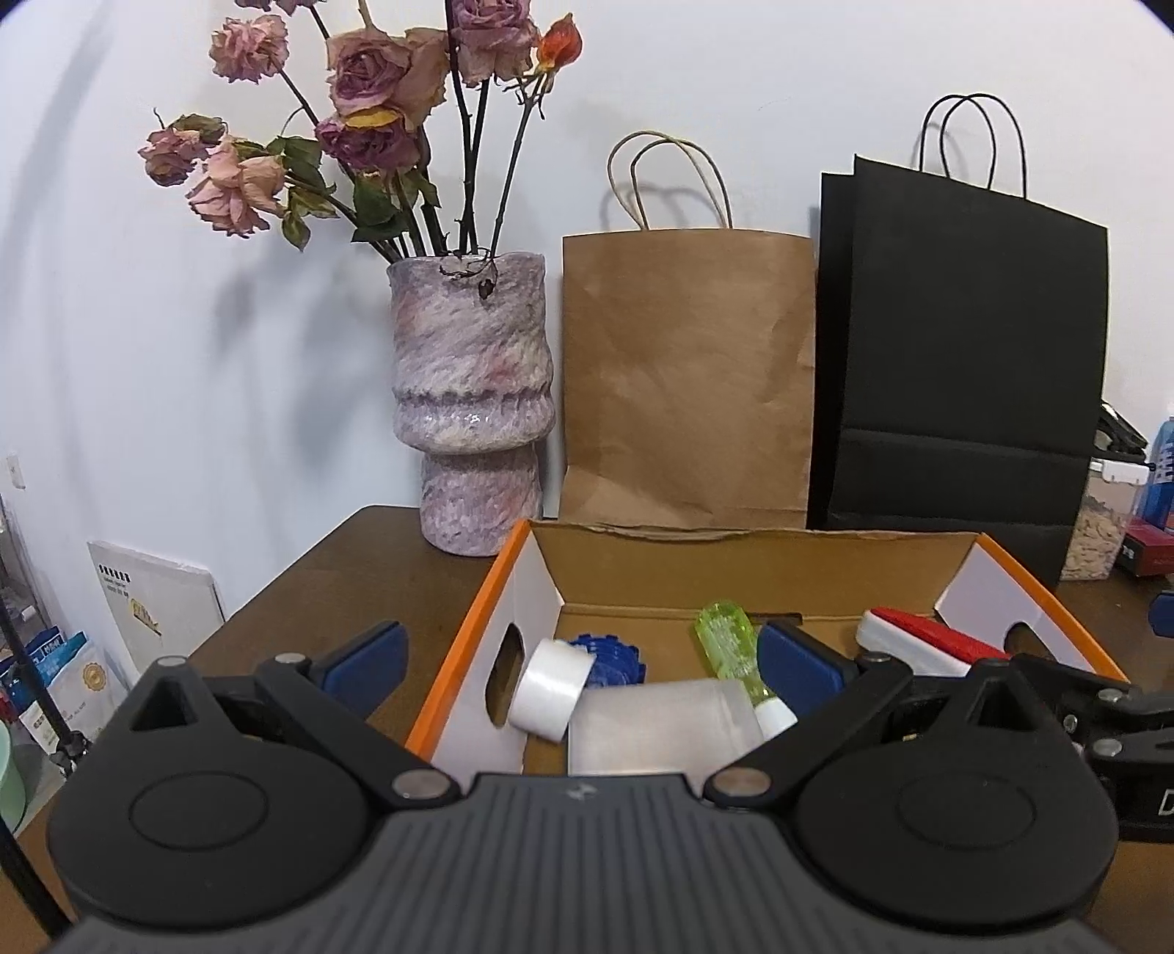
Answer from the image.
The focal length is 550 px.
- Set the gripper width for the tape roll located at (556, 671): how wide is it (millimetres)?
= 26
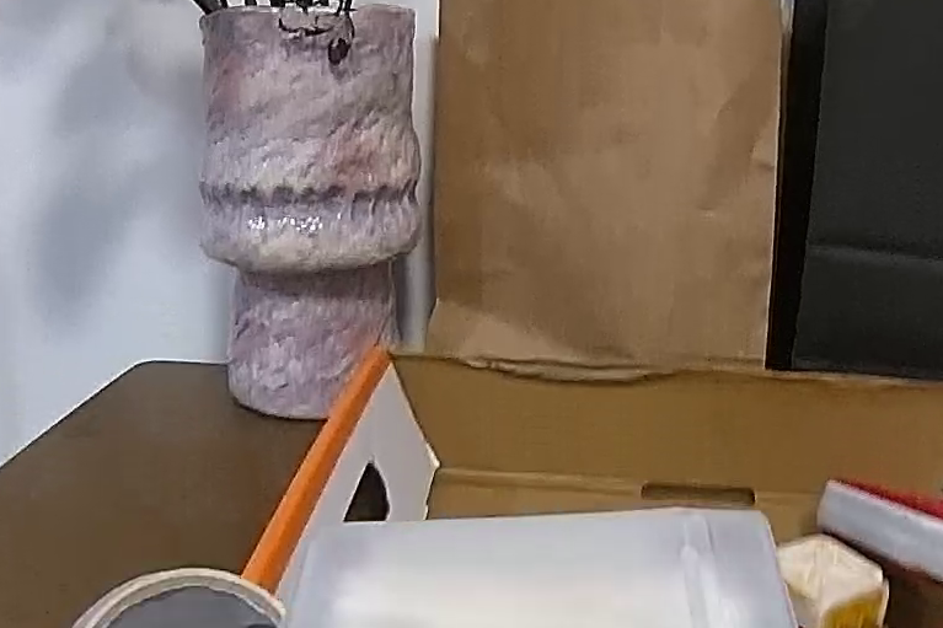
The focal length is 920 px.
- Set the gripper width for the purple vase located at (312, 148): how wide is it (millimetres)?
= 123
